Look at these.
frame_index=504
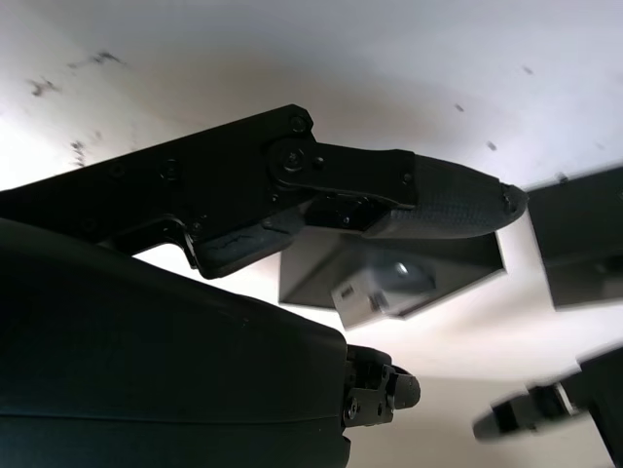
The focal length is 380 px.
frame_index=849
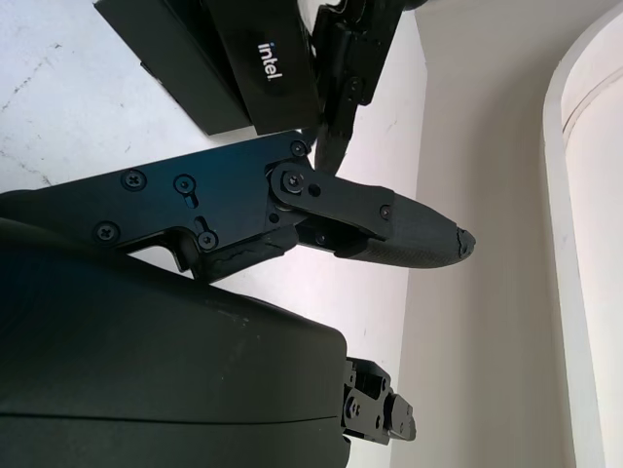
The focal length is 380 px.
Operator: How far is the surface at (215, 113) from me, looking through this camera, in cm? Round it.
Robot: about 23 cm
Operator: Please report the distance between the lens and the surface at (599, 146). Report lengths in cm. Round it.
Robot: about 77 cm
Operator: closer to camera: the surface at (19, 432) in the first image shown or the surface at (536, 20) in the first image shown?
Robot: the surface at (19, 432) in the first image shown
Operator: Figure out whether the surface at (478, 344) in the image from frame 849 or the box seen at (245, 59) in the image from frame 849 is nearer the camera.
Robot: the box seen at (245, 59) in the image from frame 849
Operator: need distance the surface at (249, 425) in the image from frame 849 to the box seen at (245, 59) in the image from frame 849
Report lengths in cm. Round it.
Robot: about 17 cm
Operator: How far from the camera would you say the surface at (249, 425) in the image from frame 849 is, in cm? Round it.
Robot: about 7 cm
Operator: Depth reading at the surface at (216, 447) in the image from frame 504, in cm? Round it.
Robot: about 6 cm
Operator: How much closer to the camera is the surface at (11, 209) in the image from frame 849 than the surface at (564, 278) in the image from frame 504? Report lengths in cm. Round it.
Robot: 11 cm
